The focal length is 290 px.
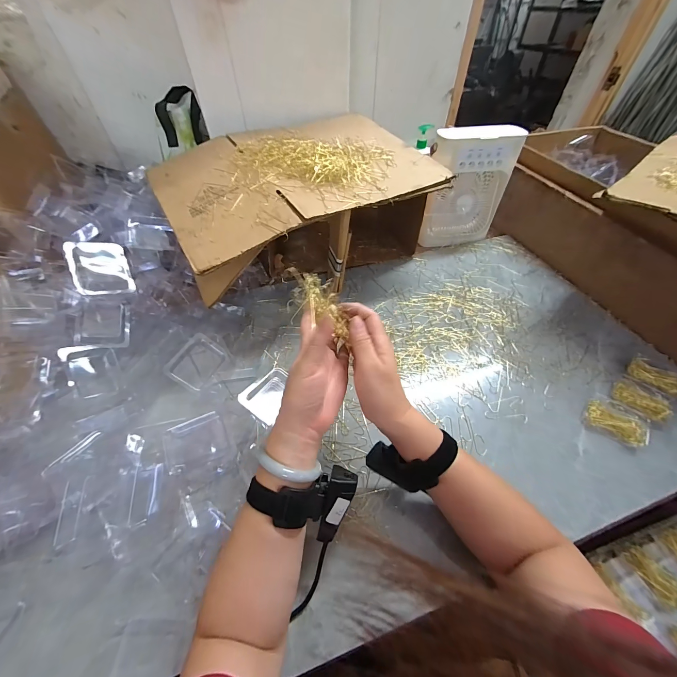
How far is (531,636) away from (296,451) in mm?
271

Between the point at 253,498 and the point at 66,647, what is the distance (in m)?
0.262

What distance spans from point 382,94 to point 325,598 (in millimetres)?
1123

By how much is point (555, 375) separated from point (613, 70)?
1.367 metres

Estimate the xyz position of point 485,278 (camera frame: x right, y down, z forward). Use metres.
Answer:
(0.351, -0.143, 0.694)

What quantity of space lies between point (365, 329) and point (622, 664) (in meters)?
0.334

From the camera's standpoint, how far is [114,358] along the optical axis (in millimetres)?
512

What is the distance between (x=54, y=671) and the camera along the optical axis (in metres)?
0.295

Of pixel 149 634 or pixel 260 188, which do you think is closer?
pixel 149 634

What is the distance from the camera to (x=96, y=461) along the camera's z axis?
0.405m

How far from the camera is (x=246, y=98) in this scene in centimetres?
64.0

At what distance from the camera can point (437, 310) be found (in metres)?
0.617

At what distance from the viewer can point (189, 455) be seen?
0.431 metres

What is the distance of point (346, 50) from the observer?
643 mm

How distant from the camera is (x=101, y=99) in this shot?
2.192 feet

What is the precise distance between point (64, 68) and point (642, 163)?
4.005 ft

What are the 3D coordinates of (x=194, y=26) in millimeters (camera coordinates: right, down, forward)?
(-268, -583, 543)

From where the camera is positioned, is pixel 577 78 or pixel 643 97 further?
pixel 577 78

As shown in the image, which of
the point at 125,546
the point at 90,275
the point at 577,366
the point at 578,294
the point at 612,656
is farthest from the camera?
the point at 578,294

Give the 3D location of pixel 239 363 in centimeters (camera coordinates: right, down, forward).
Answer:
(-17.9, 4.4, 52.8)

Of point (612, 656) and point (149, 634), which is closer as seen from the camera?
point (612, 656)

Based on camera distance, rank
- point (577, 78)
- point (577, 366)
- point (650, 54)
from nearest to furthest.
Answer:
point (577, 366), point (650, 54), point (577, 78)

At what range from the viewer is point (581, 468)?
415 millimetres
